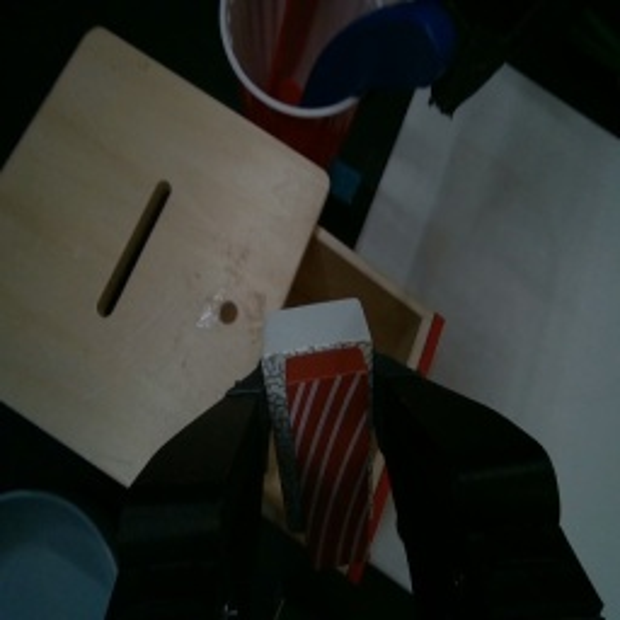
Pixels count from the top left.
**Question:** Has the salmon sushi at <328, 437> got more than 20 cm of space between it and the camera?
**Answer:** no

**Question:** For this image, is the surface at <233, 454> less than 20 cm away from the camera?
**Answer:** yes

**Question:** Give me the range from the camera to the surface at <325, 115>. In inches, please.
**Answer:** 8.3

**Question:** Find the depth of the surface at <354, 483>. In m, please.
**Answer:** 0.120

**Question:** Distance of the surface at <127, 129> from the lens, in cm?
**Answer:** 20.1

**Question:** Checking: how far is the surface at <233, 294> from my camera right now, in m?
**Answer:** 0.187

